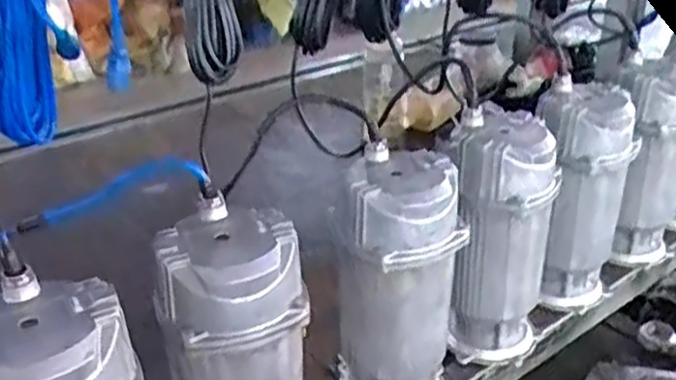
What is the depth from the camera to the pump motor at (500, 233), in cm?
88.0
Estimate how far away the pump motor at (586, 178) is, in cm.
96.9
